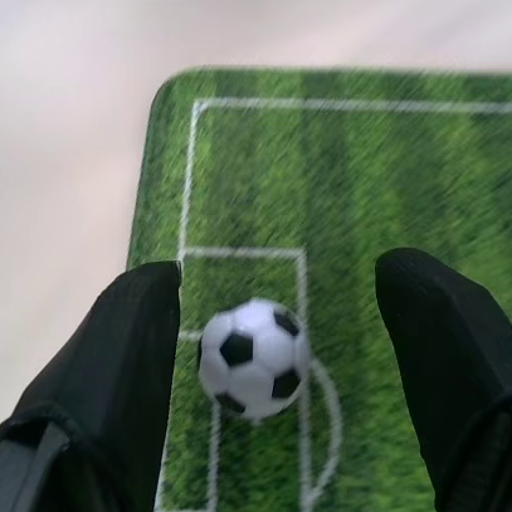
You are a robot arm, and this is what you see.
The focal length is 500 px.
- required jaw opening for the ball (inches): 1
